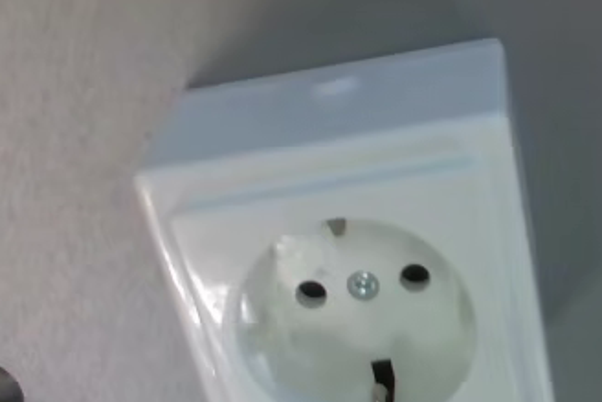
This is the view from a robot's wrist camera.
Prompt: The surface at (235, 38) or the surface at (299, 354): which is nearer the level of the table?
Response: the surface at (235, 38)

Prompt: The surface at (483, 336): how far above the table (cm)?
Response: 5.0 cm

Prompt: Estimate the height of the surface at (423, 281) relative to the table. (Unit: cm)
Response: 3.1 cm

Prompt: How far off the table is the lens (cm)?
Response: 21.7 cm

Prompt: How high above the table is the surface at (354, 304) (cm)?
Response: 3.3 cm

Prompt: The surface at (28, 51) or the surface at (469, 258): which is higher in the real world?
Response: the surface at (469, 258)

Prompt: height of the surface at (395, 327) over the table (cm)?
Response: 3.4 cm

